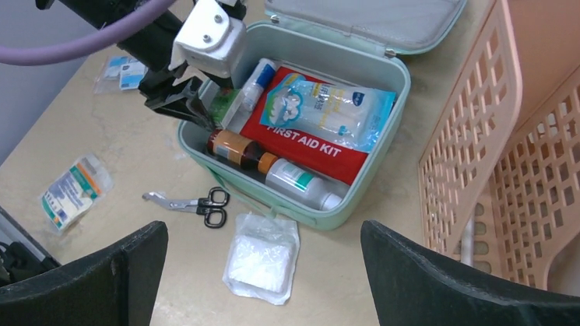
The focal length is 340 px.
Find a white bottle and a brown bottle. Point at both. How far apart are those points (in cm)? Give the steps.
White bottle: pixel (257, 83), depth ≈ 50.6 cm
Brown bottle: pixel (230, 145), depth ≈ 46.7 cm
Difference across the image ≈ 10.5 cm
Depth difference = 50.6 - 46.7 = 3.9 cm
Total distance = sqrt(difference across the image^2 + depth difference^2) = sqrt(10.5^2 + 3.9^2) = 11.2 cm
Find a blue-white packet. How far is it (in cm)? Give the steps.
Position in the image: (339, 113)
Edge pixels: (320, 137), (334, 86)
Apparent size = sqrt((334 - 320)^2 + (137 - 86)^2) = 53 px
Physical size ≈ 7.3 cm
Depth = focal length * physical size / apparent size = 340 * 7.3 / 53 = 46.8 cm
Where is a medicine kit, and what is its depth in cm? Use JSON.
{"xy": [337, 52], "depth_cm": 45.4}
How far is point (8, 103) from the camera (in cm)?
62.5
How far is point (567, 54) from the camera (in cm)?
24.7
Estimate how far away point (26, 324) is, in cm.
6.3
